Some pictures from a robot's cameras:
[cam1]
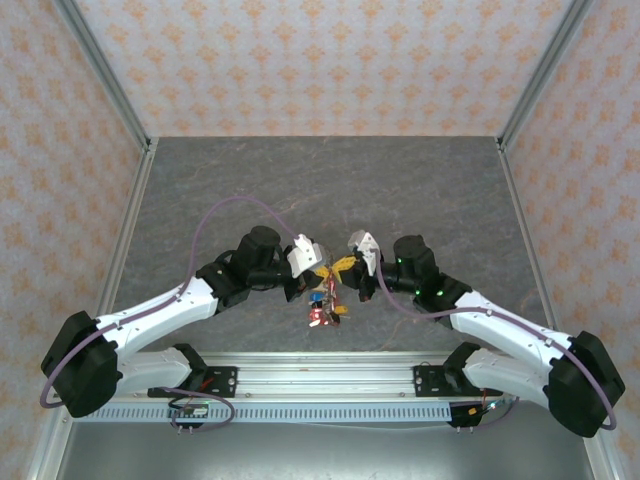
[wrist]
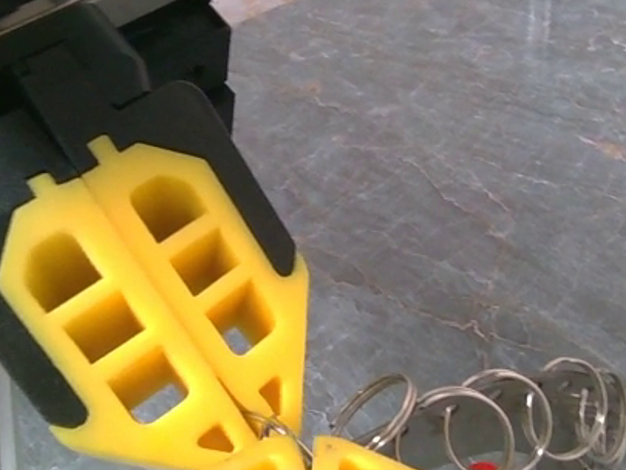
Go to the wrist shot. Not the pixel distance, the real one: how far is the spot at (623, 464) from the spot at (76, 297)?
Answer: 10 inches.
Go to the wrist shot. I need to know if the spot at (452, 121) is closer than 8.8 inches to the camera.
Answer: No.
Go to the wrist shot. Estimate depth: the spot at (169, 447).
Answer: 4 inches.
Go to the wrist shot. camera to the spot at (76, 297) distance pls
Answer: 4 inches.
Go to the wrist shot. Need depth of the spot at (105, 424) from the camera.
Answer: 4 inches.
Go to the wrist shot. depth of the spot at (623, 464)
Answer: 10 inches.
